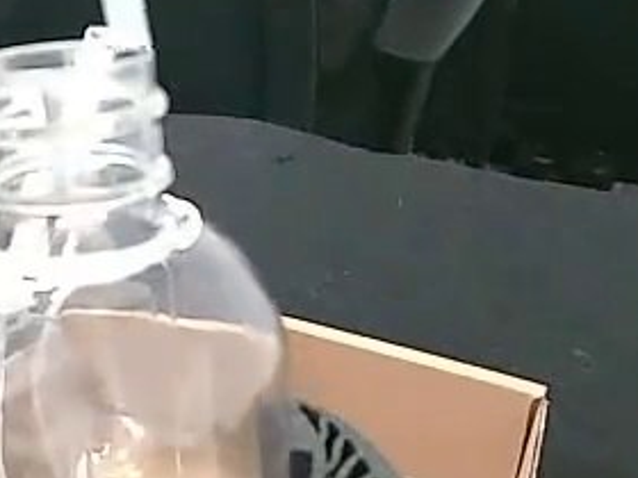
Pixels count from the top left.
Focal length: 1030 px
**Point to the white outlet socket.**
not in frame

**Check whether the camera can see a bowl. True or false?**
false

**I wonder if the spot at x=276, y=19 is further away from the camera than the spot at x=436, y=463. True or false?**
true

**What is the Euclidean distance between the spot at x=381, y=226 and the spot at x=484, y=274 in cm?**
4.6 centimeters

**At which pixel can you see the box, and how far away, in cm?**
x=434, y=413, 30.8 centimeters

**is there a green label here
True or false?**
false

